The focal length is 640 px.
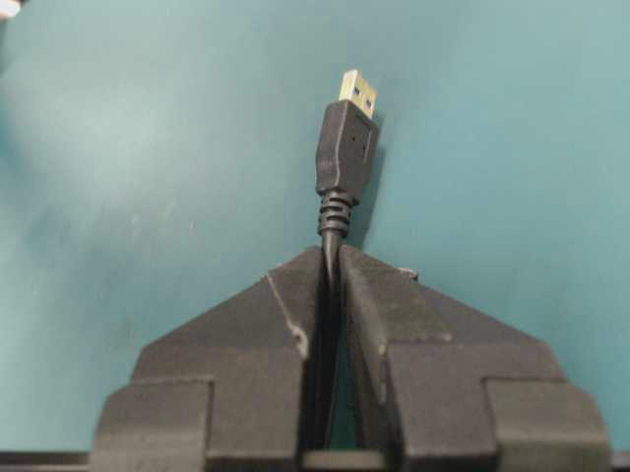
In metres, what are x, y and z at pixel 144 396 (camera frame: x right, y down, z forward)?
(-0.021, 0.019, 0.079)

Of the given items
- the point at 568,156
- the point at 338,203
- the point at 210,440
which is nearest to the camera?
the point at 210,440

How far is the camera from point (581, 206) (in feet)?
0.543

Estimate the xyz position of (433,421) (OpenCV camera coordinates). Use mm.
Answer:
(15, 22, 78)

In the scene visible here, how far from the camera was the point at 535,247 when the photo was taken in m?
0.162

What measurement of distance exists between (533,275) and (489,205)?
0.071ft

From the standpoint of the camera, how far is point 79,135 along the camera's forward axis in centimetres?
16.7

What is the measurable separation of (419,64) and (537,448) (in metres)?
0.130

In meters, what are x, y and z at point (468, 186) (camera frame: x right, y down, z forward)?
(0.042, -0.016, 0.169)

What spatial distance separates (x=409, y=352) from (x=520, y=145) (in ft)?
0.341

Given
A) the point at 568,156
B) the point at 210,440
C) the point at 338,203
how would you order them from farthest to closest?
1. the point at 568,156
2. the point at 338,203
3. the point at 210,440

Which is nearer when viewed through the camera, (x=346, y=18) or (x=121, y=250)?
(x=121, y=250)

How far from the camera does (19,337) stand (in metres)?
0.146

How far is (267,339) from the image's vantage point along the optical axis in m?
0.093

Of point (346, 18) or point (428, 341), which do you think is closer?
point (428, 341)

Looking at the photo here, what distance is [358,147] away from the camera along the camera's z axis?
154mm

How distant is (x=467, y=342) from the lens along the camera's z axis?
0.303ft

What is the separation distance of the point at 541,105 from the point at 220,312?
0.119m

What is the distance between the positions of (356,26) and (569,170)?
0.239 feet

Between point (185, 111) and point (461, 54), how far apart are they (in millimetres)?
81

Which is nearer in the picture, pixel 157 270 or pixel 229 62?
pixel 157 270

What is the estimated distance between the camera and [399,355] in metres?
0.090

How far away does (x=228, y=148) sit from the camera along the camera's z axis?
0.553 ft
